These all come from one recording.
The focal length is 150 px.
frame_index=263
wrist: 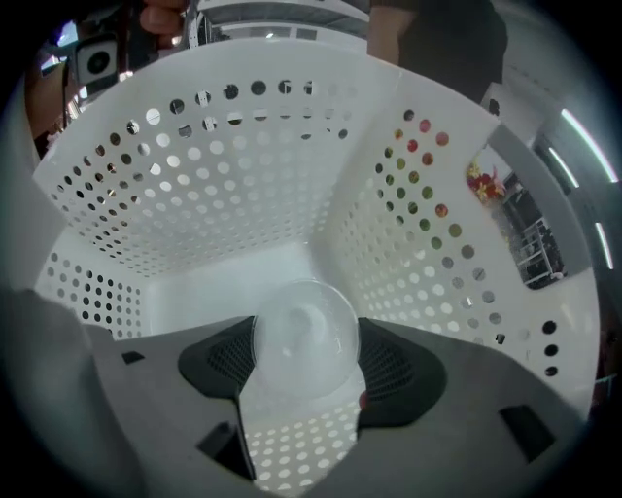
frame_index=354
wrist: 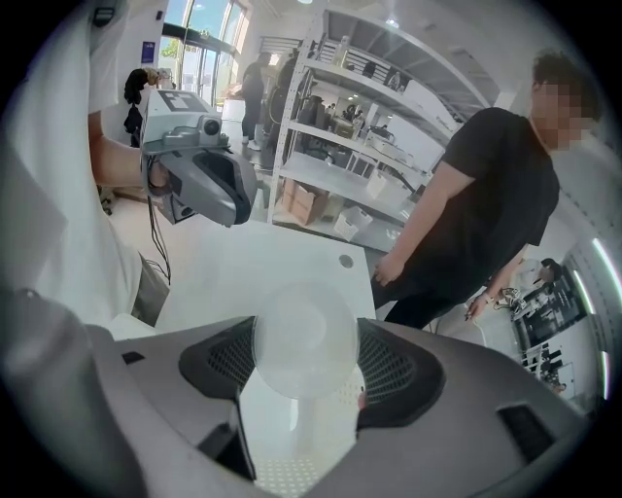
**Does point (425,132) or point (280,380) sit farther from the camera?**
Point (425,132)

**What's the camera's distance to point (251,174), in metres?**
Around 0.144 m

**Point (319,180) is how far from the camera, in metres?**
Around 1.153 m

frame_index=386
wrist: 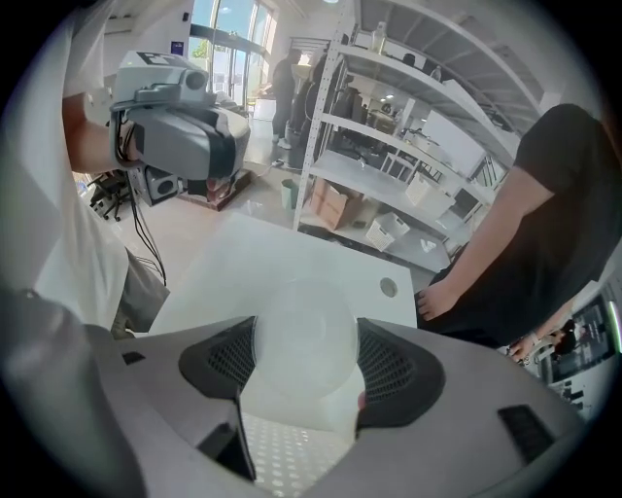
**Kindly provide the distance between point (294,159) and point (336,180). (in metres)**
Around 1.169 m

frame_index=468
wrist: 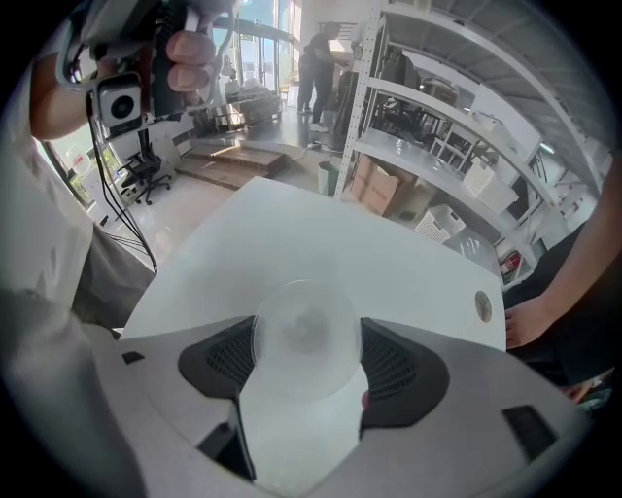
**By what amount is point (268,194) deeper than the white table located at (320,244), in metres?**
Around 0.054 m

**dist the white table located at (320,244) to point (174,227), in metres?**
Around 1.735 m

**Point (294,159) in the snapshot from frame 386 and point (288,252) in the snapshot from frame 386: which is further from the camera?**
Point (294,159) in the snapshot from frame 386

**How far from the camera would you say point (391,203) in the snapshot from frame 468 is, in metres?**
Around 0.923 m

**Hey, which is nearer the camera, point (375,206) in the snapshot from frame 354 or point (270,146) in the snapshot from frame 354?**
Point (375,206) in the snapshot from frame 354

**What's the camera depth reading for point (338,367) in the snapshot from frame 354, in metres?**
Around 0.077 m

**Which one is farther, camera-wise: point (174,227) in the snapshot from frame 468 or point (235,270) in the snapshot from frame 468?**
Point (174,227) in the snapshot from frame 468

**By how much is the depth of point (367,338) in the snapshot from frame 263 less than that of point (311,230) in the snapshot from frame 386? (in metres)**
1.343 m

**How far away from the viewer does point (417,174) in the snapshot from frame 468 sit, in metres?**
Around 0.689 m

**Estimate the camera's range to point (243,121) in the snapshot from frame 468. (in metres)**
Around 1.712 m

